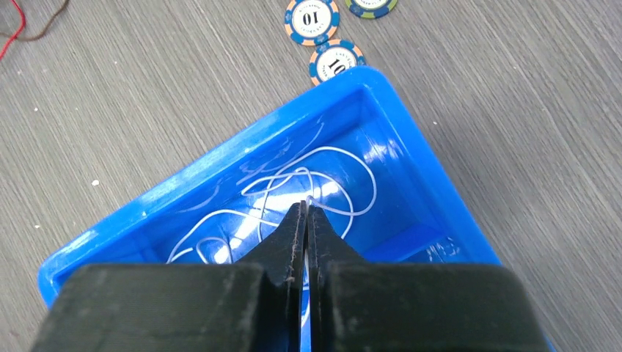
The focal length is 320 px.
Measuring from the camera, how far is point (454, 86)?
219 mm

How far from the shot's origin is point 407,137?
138 millimetres

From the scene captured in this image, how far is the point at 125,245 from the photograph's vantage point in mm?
177

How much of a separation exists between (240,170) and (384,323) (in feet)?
0.471

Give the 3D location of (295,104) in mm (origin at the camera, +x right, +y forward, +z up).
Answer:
(-8, 145, 33)

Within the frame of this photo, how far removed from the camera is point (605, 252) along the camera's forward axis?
0.206 metres

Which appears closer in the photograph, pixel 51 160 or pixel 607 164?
pixel 607 164

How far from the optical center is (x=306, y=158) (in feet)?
0.740

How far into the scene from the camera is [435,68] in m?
0.221

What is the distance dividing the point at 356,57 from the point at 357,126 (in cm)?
5.0

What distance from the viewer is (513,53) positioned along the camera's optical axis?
0.705ft

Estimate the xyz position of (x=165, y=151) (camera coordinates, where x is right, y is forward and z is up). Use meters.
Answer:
(-0.113, 0.242, 0.020)

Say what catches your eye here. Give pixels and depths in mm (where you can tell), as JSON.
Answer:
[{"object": "bin", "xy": [220, 158], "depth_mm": 150}, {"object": "thin white cable", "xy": [323, 169]}]

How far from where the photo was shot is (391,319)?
3.1cm

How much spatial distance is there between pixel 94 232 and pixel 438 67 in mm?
232

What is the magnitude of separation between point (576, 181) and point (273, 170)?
0.665 ft

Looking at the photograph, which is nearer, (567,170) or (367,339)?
(367,339)
